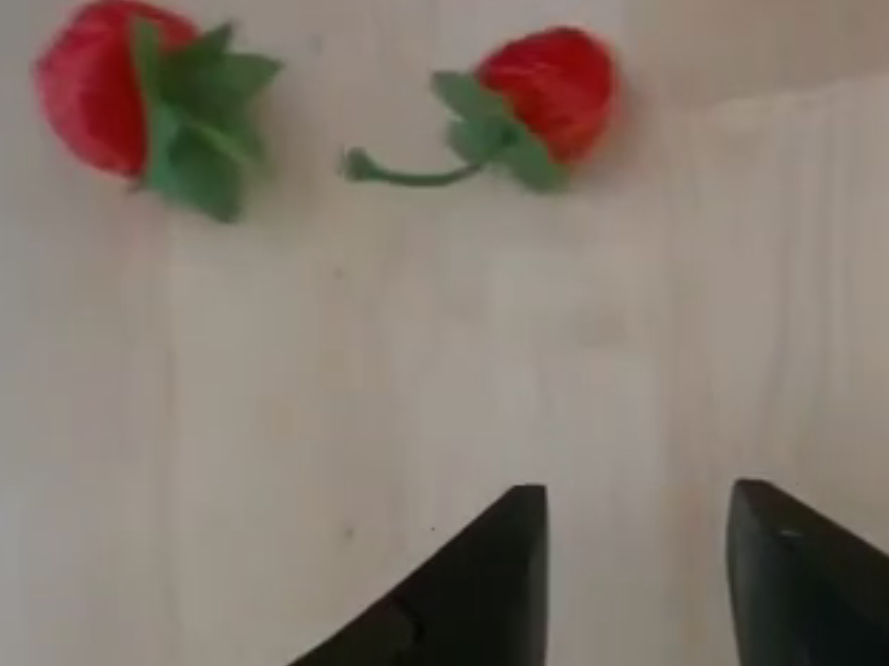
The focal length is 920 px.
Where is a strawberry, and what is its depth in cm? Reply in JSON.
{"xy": [145, 83], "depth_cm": 15.6}
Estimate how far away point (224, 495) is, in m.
0.17
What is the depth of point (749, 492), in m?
0.10
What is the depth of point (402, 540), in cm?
15.5
